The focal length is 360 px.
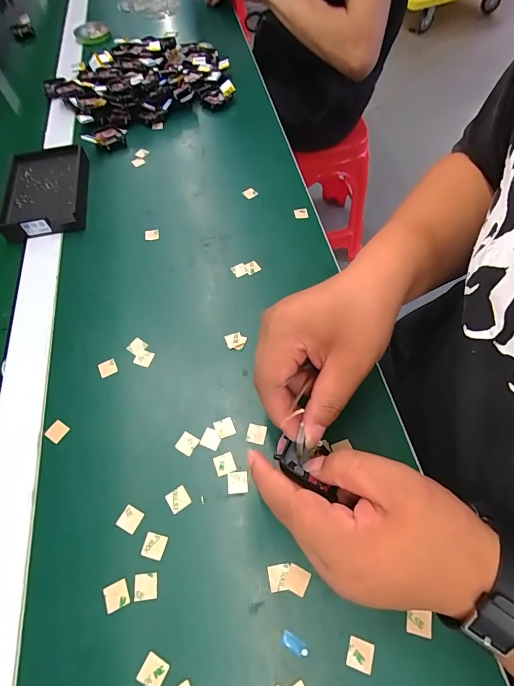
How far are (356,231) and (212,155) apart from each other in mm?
887

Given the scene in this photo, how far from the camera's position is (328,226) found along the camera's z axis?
4.727ft

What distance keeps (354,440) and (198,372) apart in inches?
6.25

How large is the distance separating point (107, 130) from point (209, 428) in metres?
0.457

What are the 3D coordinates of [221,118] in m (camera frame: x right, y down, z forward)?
(-0.053, -0.334, 0.534)

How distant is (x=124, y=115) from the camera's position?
51.8cm

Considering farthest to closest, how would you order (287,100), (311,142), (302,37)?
1. (311,142)
2. (287,100)
3. (302,37)

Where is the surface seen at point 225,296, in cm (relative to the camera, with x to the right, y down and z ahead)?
(-3.2, -4.8, 37.0)

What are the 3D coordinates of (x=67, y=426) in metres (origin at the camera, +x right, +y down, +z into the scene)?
(-0.162, 0.071, 0.305)

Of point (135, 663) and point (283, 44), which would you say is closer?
point (135, 663)

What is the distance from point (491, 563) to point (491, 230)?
19.6 centimetres

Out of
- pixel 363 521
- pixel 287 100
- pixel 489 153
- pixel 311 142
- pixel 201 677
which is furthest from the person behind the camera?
pixel 311 142

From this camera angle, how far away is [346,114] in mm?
893

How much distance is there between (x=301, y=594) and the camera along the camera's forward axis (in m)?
0.242

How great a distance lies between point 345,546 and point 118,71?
68.2cm

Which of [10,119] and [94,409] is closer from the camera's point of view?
[94,409]

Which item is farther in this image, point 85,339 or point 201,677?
point 85,339

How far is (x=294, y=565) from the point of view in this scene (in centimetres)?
25.1

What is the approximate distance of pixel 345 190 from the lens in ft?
4.782

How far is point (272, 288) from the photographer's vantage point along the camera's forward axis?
1.234ft

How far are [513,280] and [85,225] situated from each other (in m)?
0.418

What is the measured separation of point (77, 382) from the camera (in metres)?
0.325

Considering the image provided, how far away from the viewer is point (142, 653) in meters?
0.231
